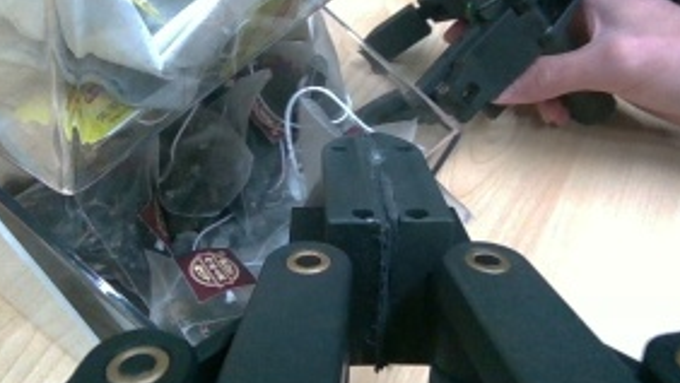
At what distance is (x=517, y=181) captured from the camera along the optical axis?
290 millimetres

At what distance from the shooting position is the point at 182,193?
173 mm

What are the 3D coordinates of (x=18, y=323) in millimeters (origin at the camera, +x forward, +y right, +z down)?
(227, -142, 58)

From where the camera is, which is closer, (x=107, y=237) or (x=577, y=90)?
(x=107, y=237)

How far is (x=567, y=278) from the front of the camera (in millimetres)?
251

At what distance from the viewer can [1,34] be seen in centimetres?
10.5

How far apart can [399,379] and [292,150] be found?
104mm

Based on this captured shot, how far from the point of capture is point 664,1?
0.267 meters

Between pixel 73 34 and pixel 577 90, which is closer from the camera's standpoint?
pixel 73 34

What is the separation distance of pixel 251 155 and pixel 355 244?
3.96 inches

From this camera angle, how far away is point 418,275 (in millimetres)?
85

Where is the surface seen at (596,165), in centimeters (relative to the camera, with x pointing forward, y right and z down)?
(30.0, 14.4, -1.5)

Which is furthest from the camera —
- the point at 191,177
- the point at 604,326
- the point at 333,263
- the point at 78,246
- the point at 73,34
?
the point at 604,326

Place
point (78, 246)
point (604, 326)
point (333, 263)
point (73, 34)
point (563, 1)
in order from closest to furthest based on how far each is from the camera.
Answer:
point (333, 263), point (73, 34), point (78, 246), point (604, 326), point (563, 1)

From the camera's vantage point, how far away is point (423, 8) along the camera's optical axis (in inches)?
12.95

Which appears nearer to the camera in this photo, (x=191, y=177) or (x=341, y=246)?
(x=341, y=246)

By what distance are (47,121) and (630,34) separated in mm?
256

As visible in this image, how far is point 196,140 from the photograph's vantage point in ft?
0.576

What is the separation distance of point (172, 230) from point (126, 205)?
0.017m

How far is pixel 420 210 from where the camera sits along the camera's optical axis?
0.282 ft

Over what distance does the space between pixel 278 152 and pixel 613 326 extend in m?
0.166

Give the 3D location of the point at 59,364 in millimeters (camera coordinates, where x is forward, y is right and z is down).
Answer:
(216, -117, 72)

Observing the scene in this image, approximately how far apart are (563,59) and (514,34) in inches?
1.31
